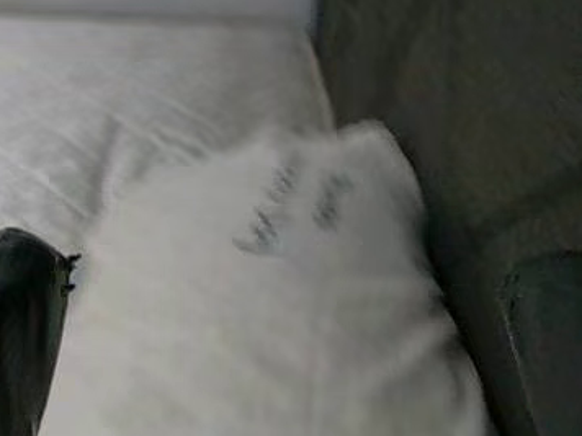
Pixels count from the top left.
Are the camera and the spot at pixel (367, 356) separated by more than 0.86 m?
No
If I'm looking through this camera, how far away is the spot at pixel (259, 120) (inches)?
39.8
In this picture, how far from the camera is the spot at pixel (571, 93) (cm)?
35.7
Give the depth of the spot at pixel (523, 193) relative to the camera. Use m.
0.403
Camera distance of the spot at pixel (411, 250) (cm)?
49.0
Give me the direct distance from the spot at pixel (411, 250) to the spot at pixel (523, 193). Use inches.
4.2
